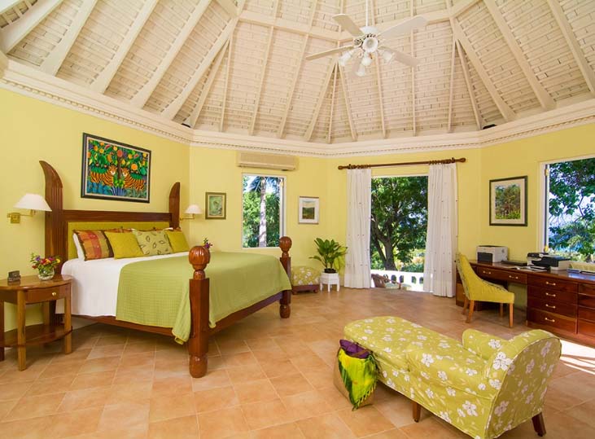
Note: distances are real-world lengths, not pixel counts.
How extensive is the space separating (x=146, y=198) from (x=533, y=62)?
20.9ft

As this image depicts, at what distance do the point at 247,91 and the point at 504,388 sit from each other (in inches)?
227

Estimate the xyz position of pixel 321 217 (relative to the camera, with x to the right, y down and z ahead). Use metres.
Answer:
(0.54, -0.04, 7.09)

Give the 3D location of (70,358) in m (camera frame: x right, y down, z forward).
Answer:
(-2.38, 1.46, 3.23)

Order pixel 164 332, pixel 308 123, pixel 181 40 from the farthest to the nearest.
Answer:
1. pixel 308 123
2. pixel 181 40
3. pixel 164 332

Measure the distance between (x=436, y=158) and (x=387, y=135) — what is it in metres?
1.14

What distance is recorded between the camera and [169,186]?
5.59m

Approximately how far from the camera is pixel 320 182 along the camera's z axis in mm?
7082

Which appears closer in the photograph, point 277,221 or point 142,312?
point 142,312

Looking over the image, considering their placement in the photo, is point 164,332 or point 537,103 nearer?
point 164,332

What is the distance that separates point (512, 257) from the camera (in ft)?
17.8

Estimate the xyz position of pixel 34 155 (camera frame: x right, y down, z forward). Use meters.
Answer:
(-3.11, -0.75, 3.64)

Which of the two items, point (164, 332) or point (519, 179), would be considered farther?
point (519, 179)

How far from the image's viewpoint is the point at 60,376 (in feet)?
9.35

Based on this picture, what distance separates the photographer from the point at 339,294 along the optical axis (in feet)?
20.5

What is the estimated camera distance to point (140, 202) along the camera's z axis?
5008 millimetres

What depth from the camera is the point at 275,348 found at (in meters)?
3.59

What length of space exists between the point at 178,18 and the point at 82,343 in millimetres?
4457

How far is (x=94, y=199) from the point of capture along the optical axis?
429 cm

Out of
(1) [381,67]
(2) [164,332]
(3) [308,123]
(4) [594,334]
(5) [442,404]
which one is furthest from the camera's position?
(3) [308,123]

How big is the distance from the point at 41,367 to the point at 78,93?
10.6ft

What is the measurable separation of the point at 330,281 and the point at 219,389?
4.09 meters

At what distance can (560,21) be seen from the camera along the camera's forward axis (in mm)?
3973
